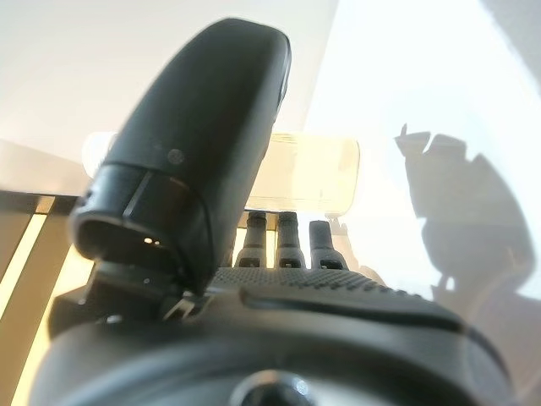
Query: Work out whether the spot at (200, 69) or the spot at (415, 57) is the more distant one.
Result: The spot at (415, 57).
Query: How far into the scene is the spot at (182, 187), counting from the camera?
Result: Roughly 5.1 centimeters.
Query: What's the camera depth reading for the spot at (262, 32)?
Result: Roughly 7.7 centimeters.
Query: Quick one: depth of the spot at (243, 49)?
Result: Roughly 7.1 centimeters.
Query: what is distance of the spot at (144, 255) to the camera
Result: Roughly 5.6 centimeters.
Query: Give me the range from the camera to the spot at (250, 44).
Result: Roughly 7.3 centimeters.
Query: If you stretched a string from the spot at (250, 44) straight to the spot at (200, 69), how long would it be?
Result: Roughly 2.0 centimeters.
